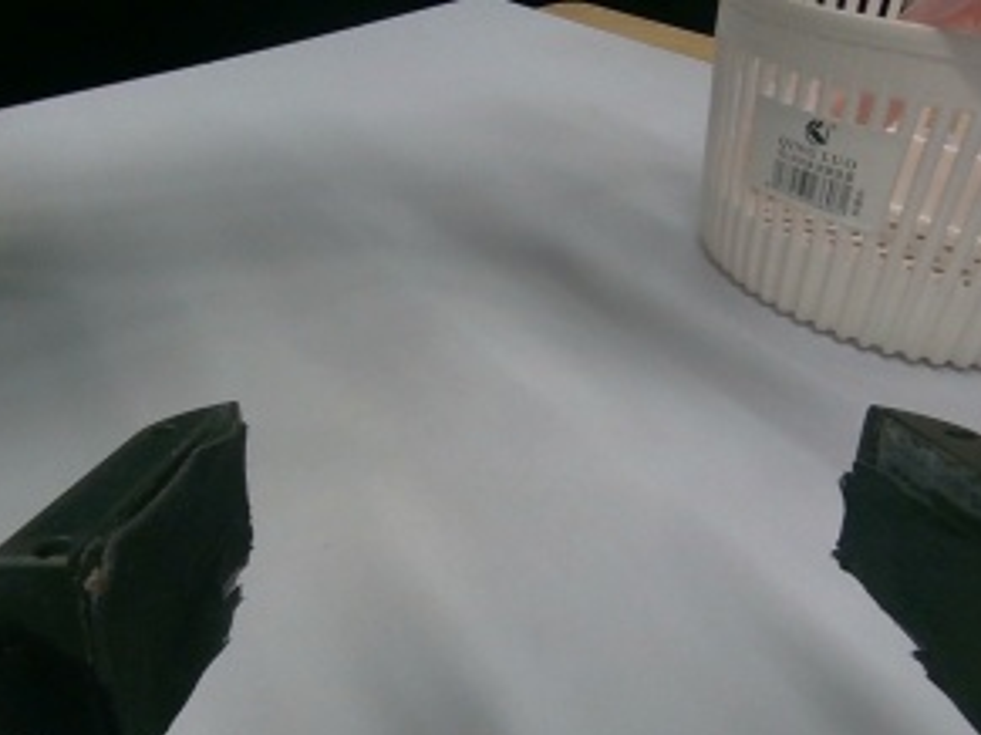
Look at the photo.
Query: Say the small sticker near column 827, row 160 is blown rightward. Does it drift toward the edge or the middle of the image?
Result: The edge
Query: If the robot kept only the right half of the image, would the small sticker near column 827, row 160 still be visible?
Result: Yes
Query: Should the operator aim the camera further left or right to frame the white basket near column 945, row 170 in the middle?
Result: Right
